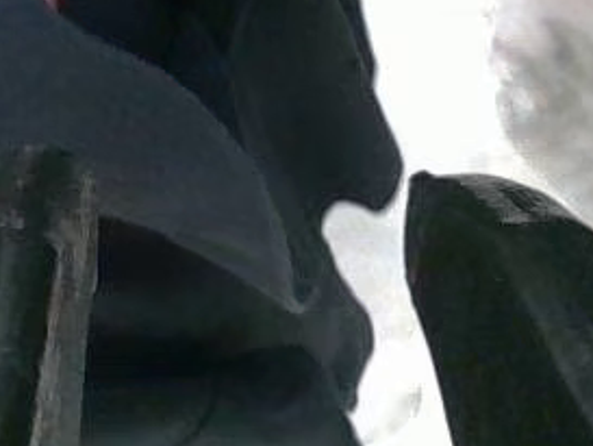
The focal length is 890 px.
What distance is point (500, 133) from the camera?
85.3 centimetres

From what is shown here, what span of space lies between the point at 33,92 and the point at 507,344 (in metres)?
0.069

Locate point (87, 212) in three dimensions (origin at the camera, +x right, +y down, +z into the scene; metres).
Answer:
(-0.020, -0.001, 0.083)

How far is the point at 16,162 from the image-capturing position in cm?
8.3

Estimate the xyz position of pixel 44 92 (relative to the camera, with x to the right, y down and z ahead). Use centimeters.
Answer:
(-3.4, -1.7, 11.5)

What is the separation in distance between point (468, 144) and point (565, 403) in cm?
80.6

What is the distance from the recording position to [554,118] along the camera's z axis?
844 millimetres

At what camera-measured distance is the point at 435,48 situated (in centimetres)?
88.8

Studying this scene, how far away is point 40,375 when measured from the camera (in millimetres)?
62

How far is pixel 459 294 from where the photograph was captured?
90mm

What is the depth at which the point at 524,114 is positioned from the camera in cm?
85.1

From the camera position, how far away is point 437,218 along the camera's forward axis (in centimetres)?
9.7

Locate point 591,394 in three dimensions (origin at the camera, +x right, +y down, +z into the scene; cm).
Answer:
(2.0, 1.2, 6.8)

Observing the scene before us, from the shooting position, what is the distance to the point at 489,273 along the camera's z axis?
0.268ft
